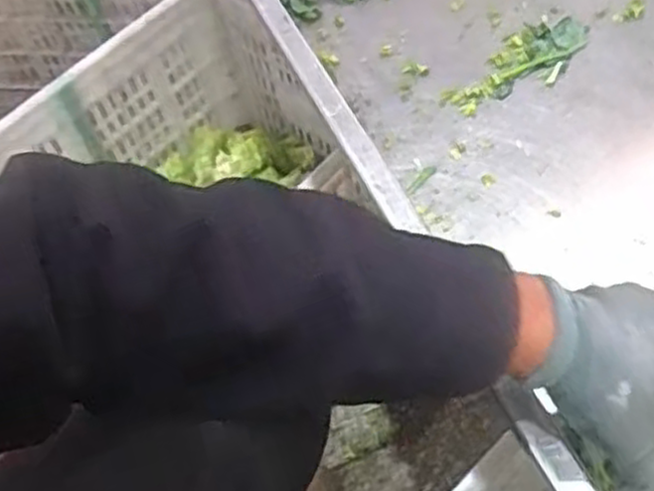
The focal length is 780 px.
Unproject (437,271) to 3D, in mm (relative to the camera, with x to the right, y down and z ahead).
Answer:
(56, 13, 392)

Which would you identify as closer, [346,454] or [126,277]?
[126,277]

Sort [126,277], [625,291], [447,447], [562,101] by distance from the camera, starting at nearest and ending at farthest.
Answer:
[126,277], [625,291], [562,101], [447,447]

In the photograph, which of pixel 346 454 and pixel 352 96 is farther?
pixel 346 454

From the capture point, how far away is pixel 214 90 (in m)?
1.116

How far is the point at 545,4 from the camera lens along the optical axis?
728 mm

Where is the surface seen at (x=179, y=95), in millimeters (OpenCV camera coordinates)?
(-200, -205, 1073)

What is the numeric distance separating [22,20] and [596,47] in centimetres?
86.3

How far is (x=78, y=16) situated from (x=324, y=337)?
0.944 metres

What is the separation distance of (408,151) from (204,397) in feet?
1.063

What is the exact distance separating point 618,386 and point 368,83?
0.389 m

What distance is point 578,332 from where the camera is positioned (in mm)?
406

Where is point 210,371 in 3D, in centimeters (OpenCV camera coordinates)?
(-5.5, 5.9, 39.0)

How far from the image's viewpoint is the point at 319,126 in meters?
1.085

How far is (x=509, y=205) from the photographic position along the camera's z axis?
61.9cm

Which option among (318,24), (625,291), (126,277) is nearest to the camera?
(126,277)

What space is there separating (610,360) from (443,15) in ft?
1.416

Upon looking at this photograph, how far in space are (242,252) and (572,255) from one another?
1.036ft

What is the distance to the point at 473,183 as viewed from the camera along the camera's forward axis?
0.634 m

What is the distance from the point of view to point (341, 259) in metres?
0.378

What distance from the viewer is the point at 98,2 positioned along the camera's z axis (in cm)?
113.6

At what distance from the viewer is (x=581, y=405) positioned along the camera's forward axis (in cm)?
40.9
